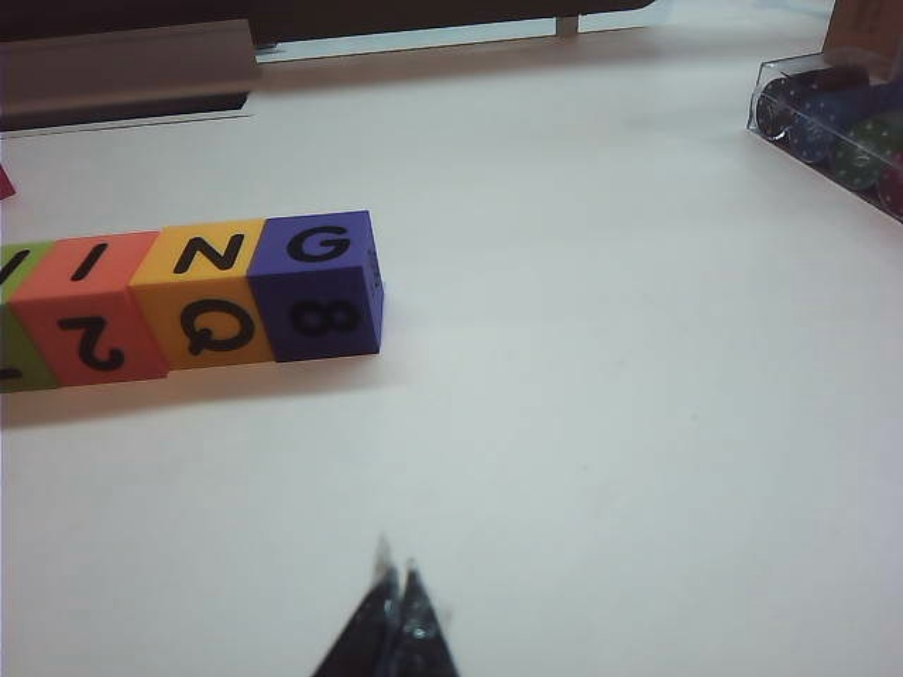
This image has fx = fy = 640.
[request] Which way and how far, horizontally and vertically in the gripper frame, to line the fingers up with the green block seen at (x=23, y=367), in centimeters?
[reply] Left: 20.3 centimeters, down: 9.1 centimeters.
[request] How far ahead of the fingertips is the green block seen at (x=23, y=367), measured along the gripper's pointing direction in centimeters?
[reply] 18.7 centimeters.
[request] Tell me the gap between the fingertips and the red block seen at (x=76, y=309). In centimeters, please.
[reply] 25.9 centimeters.
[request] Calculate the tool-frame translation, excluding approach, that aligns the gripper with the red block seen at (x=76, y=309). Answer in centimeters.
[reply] Left: 16.7 centimeters, down: 6.0 centimeters.
